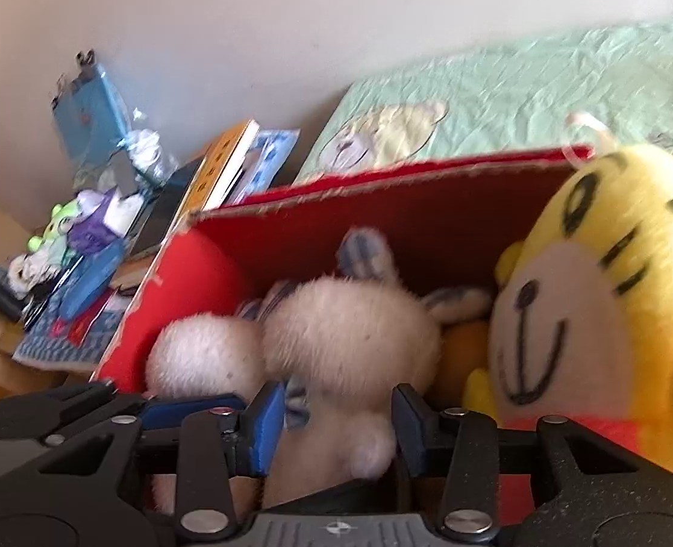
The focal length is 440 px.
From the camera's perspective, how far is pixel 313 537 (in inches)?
2.02

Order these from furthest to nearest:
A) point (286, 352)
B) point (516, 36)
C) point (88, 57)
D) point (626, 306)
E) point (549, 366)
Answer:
point (88, 57) > point (516, 36) > point (286, 352) > point (549, 366) > point (626, 306)

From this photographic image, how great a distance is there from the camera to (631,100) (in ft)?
1.093

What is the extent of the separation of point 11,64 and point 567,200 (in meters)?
1.170

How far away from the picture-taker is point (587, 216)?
110 mm

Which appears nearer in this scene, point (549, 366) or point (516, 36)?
point (549, 366)

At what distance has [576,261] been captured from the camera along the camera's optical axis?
11.1 centimetres

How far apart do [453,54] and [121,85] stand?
0.624 meters

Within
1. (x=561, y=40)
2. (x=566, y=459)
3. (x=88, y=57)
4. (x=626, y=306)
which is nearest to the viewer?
(x=566, y=459)

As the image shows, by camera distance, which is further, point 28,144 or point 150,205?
point 28,144

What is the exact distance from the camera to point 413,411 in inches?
4.16

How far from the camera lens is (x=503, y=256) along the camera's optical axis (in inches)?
7.91

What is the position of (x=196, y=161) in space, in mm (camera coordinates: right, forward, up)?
(-201, 613, 162)

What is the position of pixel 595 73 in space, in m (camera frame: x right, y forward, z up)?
(0.271, 0.381, 0.212)

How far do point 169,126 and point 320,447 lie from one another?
81.5 centimetres

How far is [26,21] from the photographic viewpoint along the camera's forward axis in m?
0.663

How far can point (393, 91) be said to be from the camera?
0.546m

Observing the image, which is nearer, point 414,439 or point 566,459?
point 566,459

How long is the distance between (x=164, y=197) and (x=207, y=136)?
0.850ft

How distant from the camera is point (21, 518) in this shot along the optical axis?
0.046 metres

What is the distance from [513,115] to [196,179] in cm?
40.8

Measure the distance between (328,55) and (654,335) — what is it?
627 mm

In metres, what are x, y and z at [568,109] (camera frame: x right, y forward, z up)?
(0.221, 0.368, 0.157)
